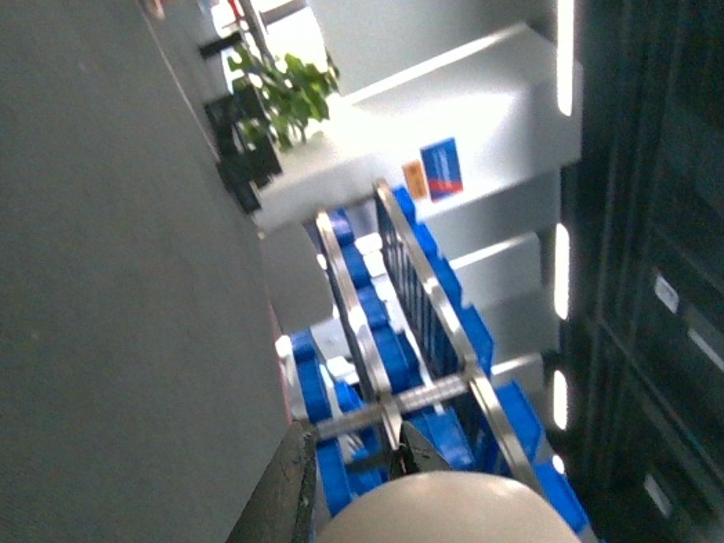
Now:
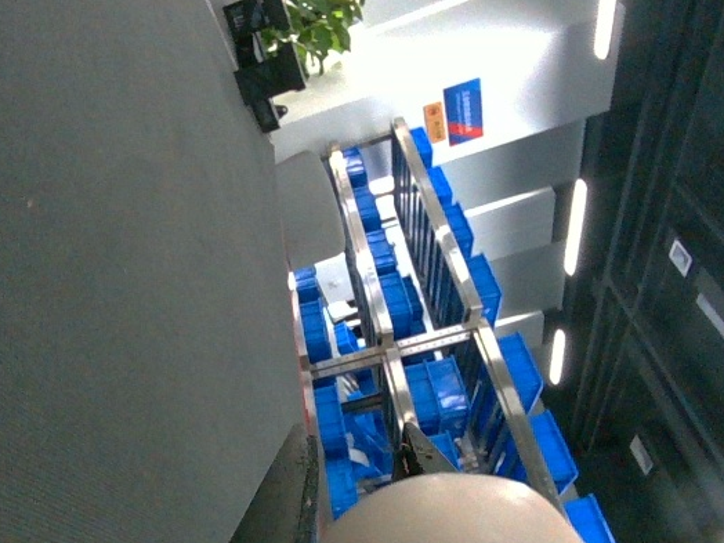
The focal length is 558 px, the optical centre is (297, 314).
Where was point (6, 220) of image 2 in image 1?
[14, 355]
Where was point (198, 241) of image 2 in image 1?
[186, 333]
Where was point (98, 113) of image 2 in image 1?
[91, 238]
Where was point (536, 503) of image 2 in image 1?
on the gripper
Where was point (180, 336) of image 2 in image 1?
[172, 429]
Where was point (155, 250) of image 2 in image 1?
[146, 352]
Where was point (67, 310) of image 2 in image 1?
[68, 424]
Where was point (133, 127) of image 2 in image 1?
[122, 242]
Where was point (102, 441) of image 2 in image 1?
[103, 540]
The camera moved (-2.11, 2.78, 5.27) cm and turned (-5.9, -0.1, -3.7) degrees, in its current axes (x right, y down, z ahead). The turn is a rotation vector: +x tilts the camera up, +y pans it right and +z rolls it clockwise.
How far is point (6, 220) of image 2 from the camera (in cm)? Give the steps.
Same point in image 1: (14, 355)
Lens distortion: small
With the camera's turn undone = (14, 355) rotated by (5.9, 0.1, 3.7) degrees = (15, 279)
Shift in y = 279 - 220 = 59 px
Pixels from centre = 279 - 314 = -35 px
Depth = (focal length × move down - pixels from centre × move ahead) / shift = (558 × 2.78 - (-35) × 5.27) / 59 = (1551.24 - (-184.45)) / 59 = 1735.69 / 59 = 29.4 cm
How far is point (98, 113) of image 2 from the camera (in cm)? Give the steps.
Same point in image 1: (91, 238)
Lens distortion: small
With the camera's turn undone = (91, 238) rotated by (5.9, 0.1, 3.7) degrees = (95, 165)
Shift in y = 165 - 113 = 52 px
Pixels from centre = 165 - 314 = -149 px
Depth = (focal length × move down - pixels from centre × move ahead) / shift = (558 × 2.78 - (-149) × 5.27) / 52 = (1551.24 - (-785.23)) / 52 = 2336.47 / 52 = 44.9 cm
